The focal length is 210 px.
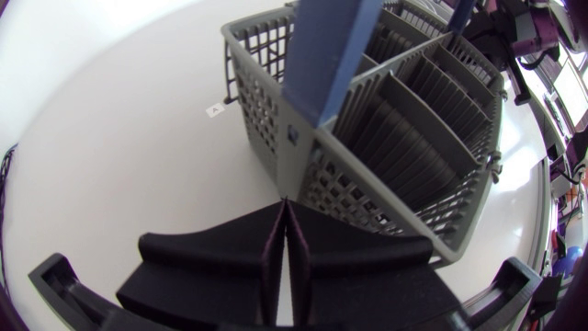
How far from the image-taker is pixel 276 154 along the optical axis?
0.140 meters

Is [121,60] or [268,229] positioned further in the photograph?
[121,60]

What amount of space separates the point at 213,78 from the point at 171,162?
0.120m

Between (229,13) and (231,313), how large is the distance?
1.503ft

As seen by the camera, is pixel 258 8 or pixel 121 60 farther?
pixel 258 8

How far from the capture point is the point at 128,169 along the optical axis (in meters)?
0.176

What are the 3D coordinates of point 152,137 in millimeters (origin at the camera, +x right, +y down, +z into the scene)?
(-146, -14, 197)

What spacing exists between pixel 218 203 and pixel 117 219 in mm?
114

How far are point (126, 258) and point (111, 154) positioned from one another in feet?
0.402

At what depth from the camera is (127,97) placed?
0.745 ft

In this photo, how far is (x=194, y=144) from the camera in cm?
19.4

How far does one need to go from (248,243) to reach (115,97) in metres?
0.321

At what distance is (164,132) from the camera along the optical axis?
0.200 metres

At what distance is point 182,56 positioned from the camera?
270mm

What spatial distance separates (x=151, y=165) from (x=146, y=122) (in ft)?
0.203

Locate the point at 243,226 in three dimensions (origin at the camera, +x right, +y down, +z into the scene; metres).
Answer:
(-0.014, 0.025, 0.063)

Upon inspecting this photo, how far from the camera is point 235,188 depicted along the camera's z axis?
0.174 meters

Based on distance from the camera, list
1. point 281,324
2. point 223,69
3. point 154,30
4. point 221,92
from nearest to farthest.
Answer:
point 281,324 < point 221,92 < point 223,69 < point 154,30

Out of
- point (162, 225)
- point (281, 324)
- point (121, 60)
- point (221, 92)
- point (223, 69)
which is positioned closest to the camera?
point (281, 324)

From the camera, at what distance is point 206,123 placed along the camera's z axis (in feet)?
0.680

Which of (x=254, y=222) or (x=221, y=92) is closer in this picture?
(x=254, y=222)

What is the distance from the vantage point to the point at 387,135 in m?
0.138

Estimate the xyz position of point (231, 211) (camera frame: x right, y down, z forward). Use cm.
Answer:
(-4.4, 5.1, 16.4)
